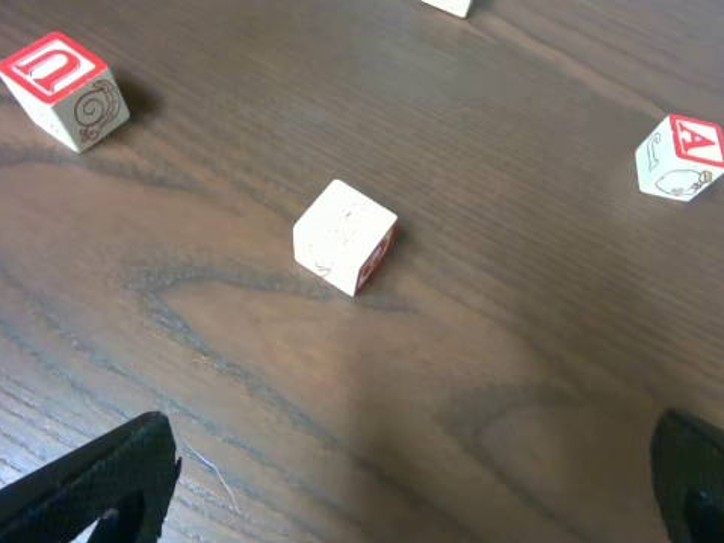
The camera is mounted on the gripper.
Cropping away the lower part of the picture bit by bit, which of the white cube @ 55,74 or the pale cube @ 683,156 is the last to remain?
the white cube

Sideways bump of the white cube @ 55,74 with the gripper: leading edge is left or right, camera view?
left

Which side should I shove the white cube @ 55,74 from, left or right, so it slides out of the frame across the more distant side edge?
left

